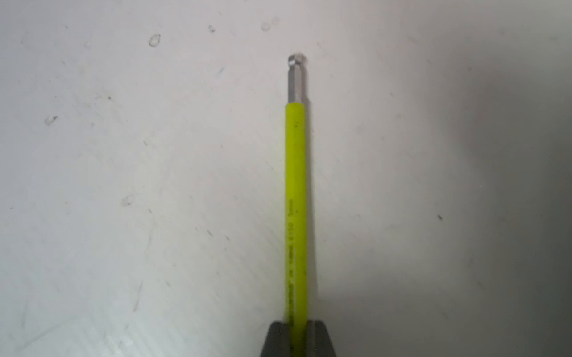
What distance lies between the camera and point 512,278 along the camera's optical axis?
0.09m

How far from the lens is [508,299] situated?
0.09 m

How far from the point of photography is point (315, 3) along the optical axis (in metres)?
0.10

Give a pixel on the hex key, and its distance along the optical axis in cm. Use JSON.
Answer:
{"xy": [295, 202], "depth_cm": 8.8}

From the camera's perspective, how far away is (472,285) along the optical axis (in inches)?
3.37

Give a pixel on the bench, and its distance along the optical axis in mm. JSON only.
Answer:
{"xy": [48, 179], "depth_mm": 94}

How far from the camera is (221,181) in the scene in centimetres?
9.3

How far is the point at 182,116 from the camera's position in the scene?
0.10 m

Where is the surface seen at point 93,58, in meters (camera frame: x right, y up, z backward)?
(-0.064, 0.037, -0.100)

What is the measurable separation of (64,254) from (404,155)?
106 mm

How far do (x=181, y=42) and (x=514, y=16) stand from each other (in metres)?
0.11

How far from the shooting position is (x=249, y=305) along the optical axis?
0.09 m

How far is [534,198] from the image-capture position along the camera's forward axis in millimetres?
89

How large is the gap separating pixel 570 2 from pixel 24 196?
189 mm

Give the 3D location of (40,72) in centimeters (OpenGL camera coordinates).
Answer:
(-8.1, 3.3, -9.9)

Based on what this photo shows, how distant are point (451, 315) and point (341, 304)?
3.1 cm
